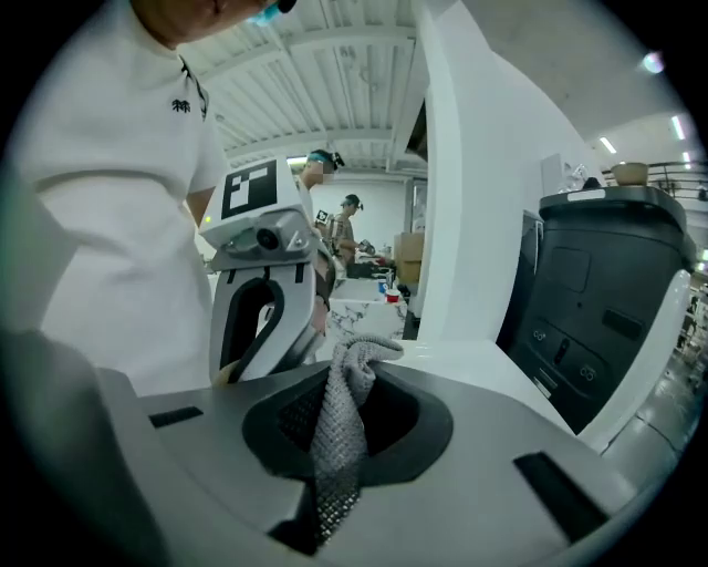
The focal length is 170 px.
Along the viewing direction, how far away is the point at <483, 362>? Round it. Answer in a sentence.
From the lens, the point at <483, 362> is about 41 centimetres away.
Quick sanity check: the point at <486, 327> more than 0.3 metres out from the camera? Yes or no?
Yes.
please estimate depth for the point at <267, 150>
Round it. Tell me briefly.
The point at <267, 150> is at a depth of 242 centimetres.
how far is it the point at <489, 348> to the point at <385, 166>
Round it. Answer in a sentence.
The actual distance between the point at <489, 348> and the point at <385, 166> is close to 382 centimetres.
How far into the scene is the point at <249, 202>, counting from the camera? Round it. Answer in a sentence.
Seen from the camera, the point at <249, 202> lies at a depth of 11 centimetres.
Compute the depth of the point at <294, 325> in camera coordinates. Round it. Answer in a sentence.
Looking through the camera, the point at <294, 325> is about 11 centimetres away.
